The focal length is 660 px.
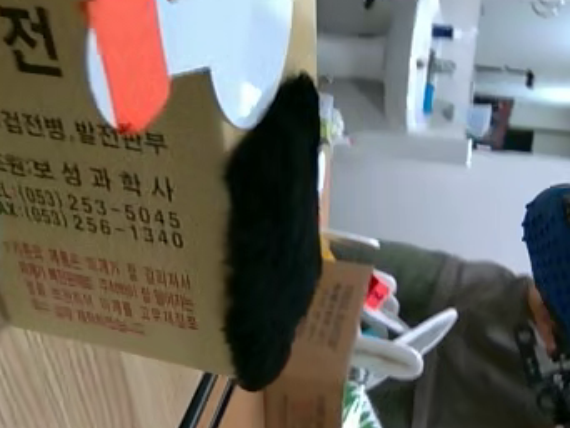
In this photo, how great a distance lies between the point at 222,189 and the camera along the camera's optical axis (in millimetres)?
186

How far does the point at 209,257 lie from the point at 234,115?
1.90 inches

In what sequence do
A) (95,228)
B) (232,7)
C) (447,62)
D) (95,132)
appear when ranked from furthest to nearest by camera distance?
1. (447,62)
2. (95,228)
3. (95,132)
4. (232,7)

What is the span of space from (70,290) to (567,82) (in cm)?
267.6

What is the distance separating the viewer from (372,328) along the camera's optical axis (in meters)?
0.765

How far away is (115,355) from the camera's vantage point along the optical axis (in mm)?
362

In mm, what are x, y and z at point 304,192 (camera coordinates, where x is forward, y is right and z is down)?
(228, 7, -8)

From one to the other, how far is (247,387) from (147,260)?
5.5cm

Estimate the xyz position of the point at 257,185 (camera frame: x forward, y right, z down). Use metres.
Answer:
(0.196, -0.008, -0.009)

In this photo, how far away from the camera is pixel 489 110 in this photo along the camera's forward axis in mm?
2573

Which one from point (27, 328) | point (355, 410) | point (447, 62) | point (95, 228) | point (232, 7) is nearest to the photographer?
point (232, 7)

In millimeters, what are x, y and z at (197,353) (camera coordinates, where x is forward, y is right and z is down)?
(235, -31, 49)

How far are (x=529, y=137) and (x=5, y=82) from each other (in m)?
2.652

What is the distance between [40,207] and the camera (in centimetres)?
21.7

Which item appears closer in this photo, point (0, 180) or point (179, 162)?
point (179, 162)

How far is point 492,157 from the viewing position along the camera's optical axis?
2.535 metres

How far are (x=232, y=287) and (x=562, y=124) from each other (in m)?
2.655

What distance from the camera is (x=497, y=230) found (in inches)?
100.26

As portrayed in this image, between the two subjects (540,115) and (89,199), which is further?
(540,115)

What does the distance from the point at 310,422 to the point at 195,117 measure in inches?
22.55

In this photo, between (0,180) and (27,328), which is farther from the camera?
(27,328)

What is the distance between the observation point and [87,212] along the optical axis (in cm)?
21.1

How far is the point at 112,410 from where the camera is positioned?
0.368 m
